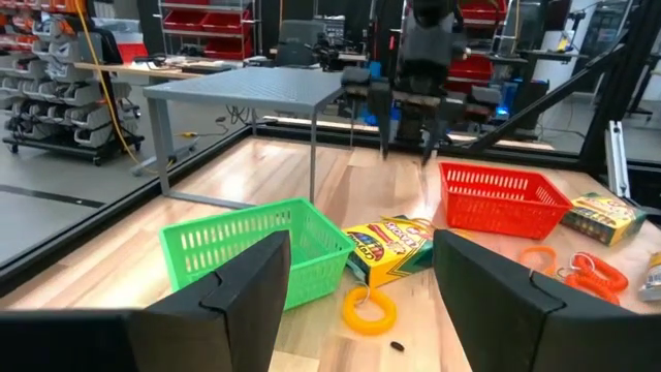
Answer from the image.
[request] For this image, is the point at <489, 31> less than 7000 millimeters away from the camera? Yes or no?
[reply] Yes
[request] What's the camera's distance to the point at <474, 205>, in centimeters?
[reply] 42.4 centimeters
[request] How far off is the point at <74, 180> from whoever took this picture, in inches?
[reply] 92.3 inches
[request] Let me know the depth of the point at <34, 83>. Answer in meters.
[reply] 2.421 meters
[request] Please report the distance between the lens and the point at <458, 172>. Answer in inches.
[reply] 19.8 inches
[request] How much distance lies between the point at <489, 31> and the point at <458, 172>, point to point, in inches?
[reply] 159.0 inches
